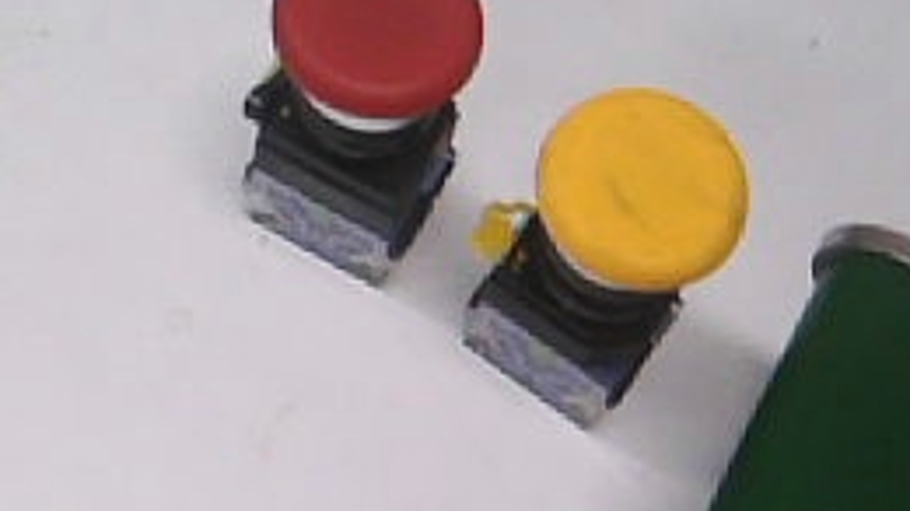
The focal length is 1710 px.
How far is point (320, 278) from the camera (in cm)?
36.9
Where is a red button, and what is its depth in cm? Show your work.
Position in the image: (379, 19)
Opposite edges: (274, 22), (481, 22)
Apparent span = 481 - 274 = 207 px
Actual span ≈ 3.7 cm
Depth = focal length * actual span / apparent span = 1710 * 3.7 / 207 = 30.6 cm
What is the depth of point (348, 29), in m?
0.30
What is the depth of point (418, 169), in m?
0.34
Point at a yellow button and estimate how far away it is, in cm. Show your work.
Position in the image: (642, 176)
Opposite edges: (540, 189), (747, 189)
Apparent span = 747 - 540 = 207 px
Actual span ≈ 3.7 cm
Depth = focal length * actual span / apparent span = 1710 * 3.7 / 207 = 30.6 cm
